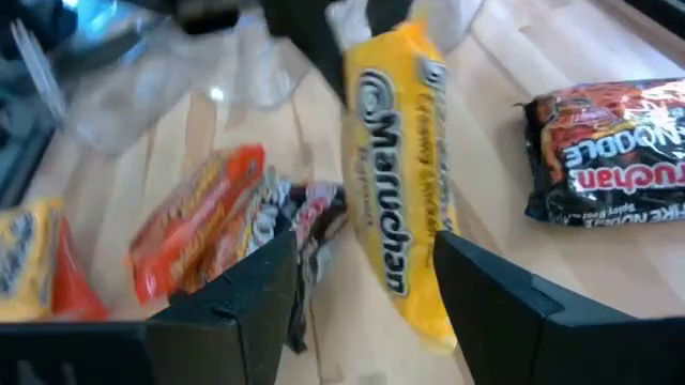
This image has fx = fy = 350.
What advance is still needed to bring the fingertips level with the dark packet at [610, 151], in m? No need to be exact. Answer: 0.12
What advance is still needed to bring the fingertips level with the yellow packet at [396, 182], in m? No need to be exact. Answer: 0.04
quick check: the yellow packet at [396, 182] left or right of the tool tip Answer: right
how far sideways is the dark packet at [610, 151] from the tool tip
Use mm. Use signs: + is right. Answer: 160
